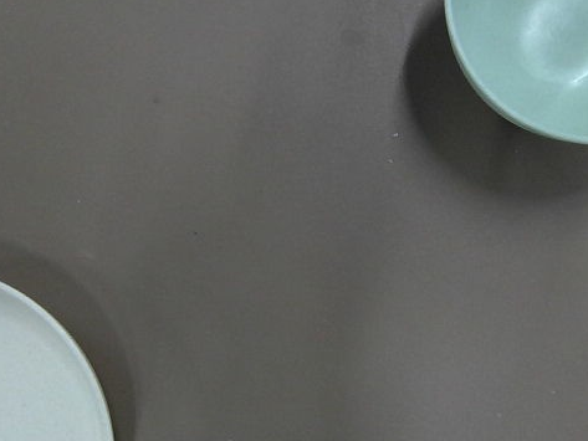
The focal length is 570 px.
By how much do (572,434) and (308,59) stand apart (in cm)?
24.5

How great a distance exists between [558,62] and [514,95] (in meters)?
0.038

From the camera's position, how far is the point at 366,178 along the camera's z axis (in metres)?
0.309

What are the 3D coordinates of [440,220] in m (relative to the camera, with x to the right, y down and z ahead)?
(0.078, 0.000, 0.304)

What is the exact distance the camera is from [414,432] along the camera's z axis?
30.4cm

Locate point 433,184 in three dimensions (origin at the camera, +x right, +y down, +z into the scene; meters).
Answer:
(0.074, -0.019, 0.304)

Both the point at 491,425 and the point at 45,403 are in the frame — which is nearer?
the point at 491,425

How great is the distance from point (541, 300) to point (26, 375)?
0.284 meters

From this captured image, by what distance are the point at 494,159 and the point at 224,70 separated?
15.3 centimetres

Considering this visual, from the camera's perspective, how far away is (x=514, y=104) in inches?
10.60

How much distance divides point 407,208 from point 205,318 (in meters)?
0.125

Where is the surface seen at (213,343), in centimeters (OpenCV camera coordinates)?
(-4.4, 6.8, 31.8)

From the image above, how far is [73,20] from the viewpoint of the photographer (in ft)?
1.078

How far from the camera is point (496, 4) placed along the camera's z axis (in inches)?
11.31

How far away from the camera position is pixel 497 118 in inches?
11.84

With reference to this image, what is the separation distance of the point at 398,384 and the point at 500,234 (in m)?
0.097

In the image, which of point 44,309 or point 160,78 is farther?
point 160,78

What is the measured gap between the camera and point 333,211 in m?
0.310

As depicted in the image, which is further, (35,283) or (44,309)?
(35,283)

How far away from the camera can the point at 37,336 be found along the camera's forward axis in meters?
0.322

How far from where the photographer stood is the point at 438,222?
0.996 ft
